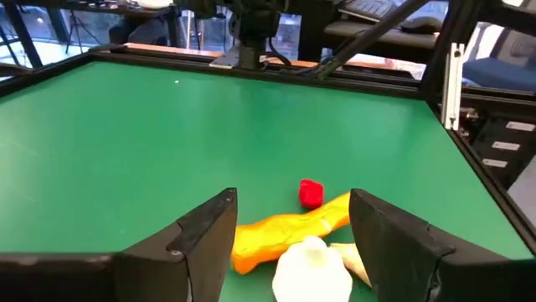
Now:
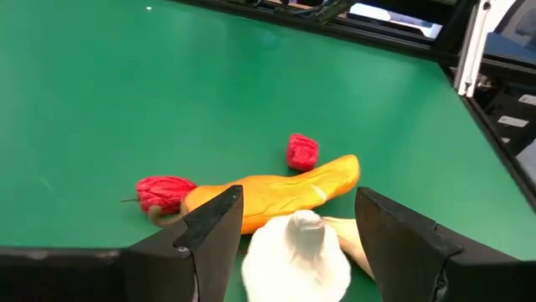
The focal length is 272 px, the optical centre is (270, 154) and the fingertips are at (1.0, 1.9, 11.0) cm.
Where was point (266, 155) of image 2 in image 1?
[281, 198]
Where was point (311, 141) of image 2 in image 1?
[317, 184]
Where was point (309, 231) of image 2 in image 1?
[316, 250]
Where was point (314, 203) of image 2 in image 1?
[322, 233]
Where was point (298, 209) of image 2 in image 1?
[308, 236]
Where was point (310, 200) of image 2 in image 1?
[319, 231]
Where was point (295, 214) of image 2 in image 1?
[305, 239]
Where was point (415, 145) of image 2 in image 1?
[408, 178]
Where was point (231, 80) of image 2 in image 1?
[248, 137]
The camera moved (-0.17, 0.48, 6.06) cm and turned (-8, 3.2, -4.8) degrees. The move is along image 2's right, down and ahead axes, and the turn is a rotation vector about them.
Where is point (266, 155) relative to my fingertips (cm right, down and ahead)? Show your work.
In image 1: (281, 198)
Lens distortion: small
Corrected for the turn = (281, 198) rotated by (8, -3.2, 4.8) degrees = (264, 160)
Parallax in y = 160 - 155 = 5 px, too small to triangulate
Depth by eye: about 22.8 cm
Right of the camera = (x - centre x) * depth / focal length = (266 - 270) * 22.8 / 272 = -0.3 cm
Down from the camera = (y - centre y) * depth / focal length = (155 - 154) * 22.8 / 272 = 0.1 cm
From the fingertips = (right, down, depth) - fingertips = (-0.3, 0.1, 22.8) - (1.0, 1.9, 11.0) = (-1.3, -1.8, 11.8) cm
Between the fingers? no
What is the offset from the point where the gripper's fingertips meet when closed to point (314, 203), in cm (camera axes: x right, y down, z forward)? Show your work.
In image 1: (322, 233)
Lens distortion: small
Corrected for the turn = (322, 233) rotated by (8, -3.2, 4.8) degrees = (300, 196)
Parallax in x = 300 - 314 = -14 px
Pixels from centre = 300 - 270 = 30 px
Depth = (focal length * move right - pixels from centre * move ahead) / parallax = (272 * (-0.17) - 30 * 6.06) / (-14) = (-46.24 - 181.8) / (-14) = -228.04 / (-14) = 16.3 cm
Right of the camera = (x - centre x) * depth / focal length = (314 - 270) * 16.3 / 272 = 2.6 cm
Down from the camera = (y - centre y) * depth / focal length = (203 - 154) * 16.3 / 272 = 2.9 cm
From the fingertips = (right, down, depth) - fingertips = (2.6, 2.9, 16.3) - (1.0, 1.9, 11.0) = (1.6, 1.0, 5.3) cm
Between the fingers? no
